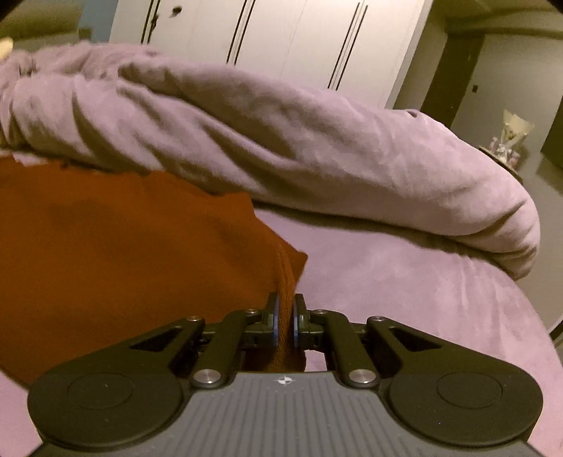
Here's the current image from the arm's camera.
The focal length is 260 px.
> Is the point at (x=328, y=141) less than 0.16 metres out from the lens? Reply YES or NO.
NO
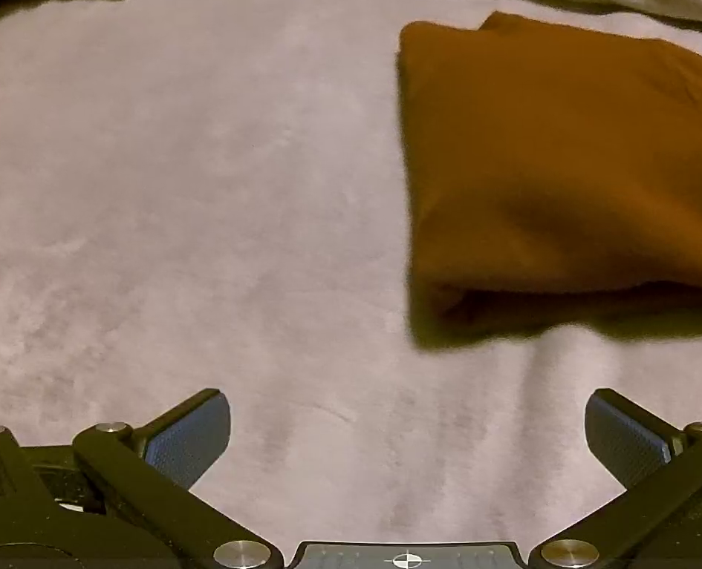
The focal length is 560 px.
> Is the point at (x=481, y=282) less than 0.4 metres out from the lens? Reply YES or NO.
YES
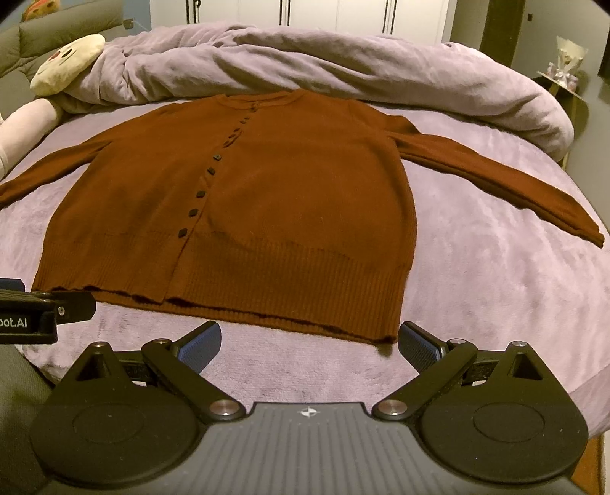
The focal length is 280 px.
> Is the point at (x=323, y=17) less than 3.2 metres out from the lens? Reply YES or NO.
YES
